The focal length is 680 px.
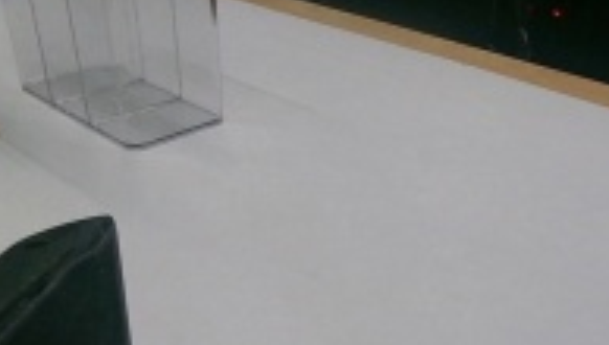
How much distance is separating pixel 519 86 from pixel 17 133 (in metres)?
0.30

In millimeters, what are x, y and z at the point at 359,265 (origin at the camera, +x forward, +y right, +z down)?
(262, 22, 36)

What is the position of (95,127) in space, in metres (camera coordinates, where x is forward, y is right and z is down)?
(0.371, -0.108, -0.023)

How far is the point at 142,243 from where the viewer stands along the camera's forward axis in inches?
10.96

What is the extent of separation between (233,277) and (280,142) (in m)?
0.12

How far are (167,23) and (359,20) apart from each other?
13.47 inches

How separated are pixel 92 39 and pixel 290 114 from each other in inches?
4.42

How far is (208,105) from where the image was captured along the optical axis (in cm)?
37.7

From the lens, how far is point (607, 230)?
283 millimetres

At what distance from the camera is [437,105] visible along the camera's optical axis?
1.348 ft

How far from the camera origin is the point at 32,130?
1.236ft

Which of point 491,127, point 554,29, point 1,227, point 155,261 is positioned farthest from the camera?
point 554,29

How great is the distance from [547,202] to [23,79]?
0.31m

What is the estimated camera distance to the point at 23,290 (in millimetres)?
75

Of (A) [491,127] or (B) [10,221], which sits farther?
(A) [491,127]

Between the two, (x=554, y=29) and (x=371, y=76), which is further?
(x=554, y=29)

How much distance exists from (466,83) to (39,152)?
26.0 cm

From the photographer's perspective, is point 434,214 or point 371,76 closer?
point 434,214

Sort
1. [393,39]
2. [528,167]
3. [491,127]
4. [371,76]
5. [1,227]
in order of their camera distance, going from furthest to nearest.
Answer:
[393,39], [371,76], [491,127], [528,167], [1,227]

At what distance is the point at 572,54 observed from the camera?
6.370ft

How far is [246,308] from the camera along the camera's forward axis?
0.785 ft

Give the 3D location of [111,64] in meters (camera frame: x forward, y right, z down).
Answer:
(0.339, -0.091, -0.051)

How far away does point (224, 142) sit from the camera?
0.36m
